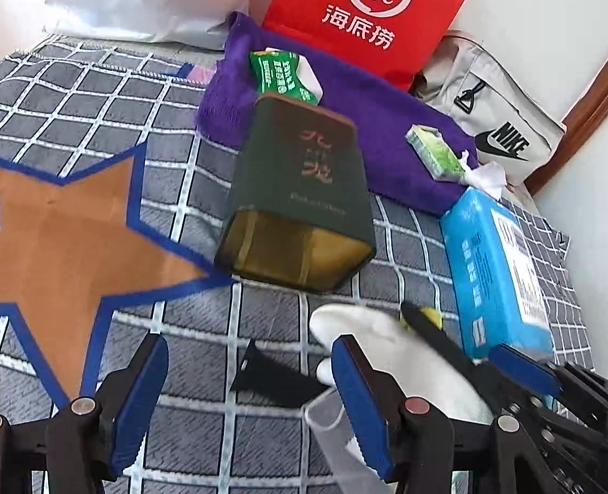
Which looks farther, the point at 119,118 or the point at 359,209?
the point at 119,118

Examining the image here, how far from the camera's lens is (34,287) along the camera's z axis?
0.437 ft

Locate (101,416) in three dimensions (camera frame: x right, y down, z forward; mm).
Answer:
(-46, 41, 61)

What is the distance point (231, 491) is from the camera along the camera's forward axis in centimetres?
12.8

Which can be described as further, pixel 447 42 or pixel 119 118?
pixel 447 42

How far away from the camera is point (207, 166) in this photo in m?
0.23

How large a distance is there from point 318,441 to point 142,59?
36.7 centimetres

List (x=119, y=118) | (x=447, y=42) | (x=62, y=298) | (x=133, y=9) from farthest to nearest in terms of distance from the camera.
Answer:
(x=447, y=42) → (x=133, y=9) → (x=119, y=118) → (x=62, y=298)

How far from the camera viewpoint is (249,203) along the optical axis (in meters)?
0.15

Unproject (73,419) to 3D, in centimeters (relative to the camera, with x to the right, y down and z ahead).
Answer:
(-5.2, 4.1, 5.6)

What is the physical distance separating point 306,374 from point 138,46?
1.217ft

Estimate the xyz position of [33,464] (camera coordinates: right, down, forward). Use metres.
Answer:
(-0.063, 0.054, 0.047)

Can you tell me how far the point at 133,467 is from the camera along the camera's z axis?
0.11 metres

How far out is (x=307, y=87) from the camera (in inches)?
12.02

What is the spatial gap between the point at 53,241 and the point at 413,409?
0.19m

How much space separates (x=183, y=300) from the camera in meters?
0.17

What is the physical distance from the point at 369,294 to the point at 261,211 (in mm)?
117

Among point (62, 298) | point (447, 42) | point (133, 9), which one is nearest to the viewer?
point (62, 298)

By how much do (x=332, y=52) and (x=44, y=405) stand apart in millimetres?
465

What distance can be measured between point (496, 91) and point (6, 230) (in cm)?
60.8

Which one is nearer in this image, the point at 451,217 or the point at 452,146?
the point at 451,217

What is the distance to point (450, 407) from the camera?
154 mm

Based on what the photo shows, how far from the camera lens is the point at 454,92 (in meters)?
0.44
